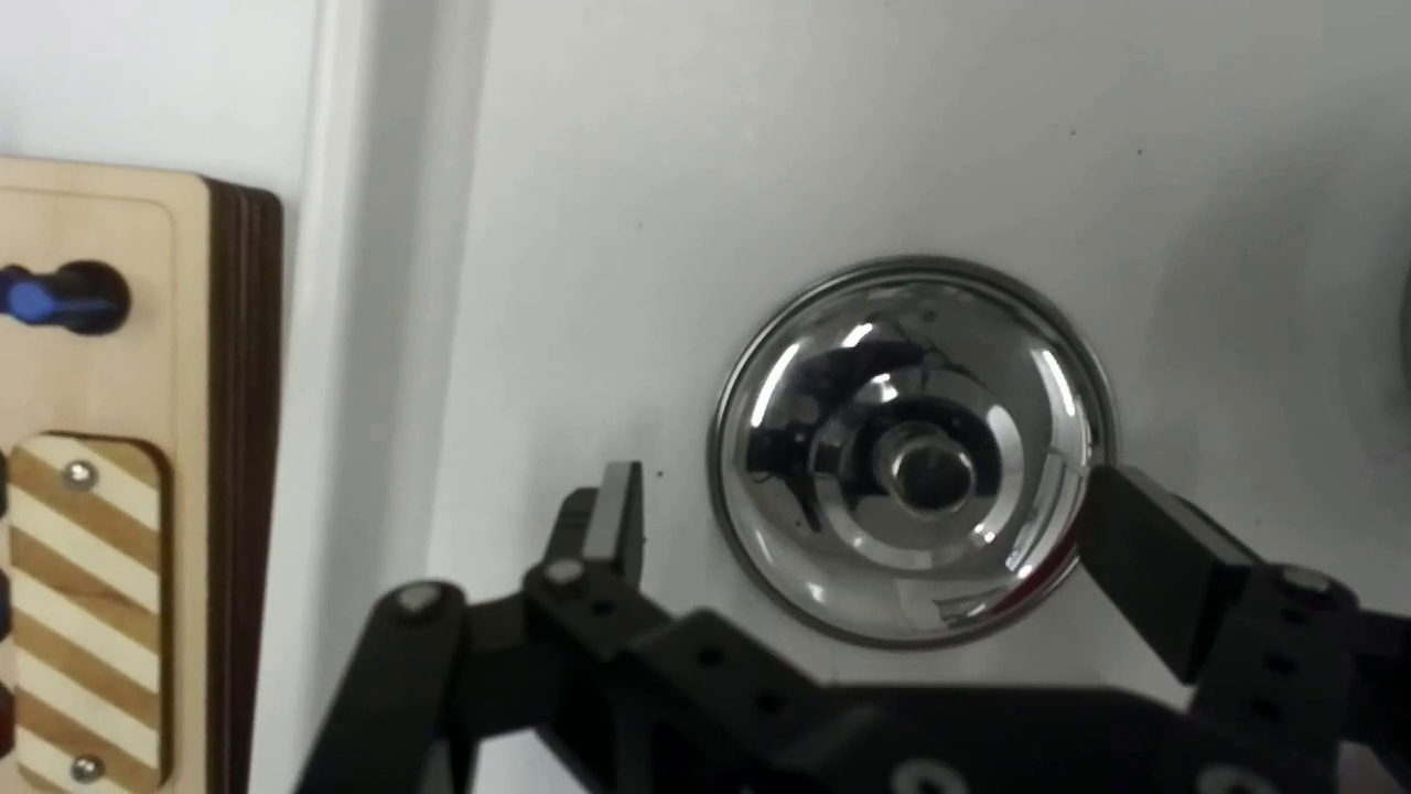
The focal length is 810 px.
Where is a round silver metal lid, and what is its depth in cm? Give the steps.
Location: (913, 428)
Edge pixels: (840, 635), (976, 264)
Size in pixels = sqrt((976 - 840)^2 + (635 - 264)^2) = 395 px
True size: about 9.4 cm
Depth = focal length * true size / size in pixels = 810 * 9.4 / 395 = 19.3 cm
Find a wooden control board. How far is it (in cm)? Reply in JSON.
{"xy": [139, 249], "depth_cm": 17.2}
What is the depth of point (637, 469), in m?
0.150
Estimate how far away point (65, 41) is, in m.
0.192
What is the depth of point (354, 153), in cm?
17.0
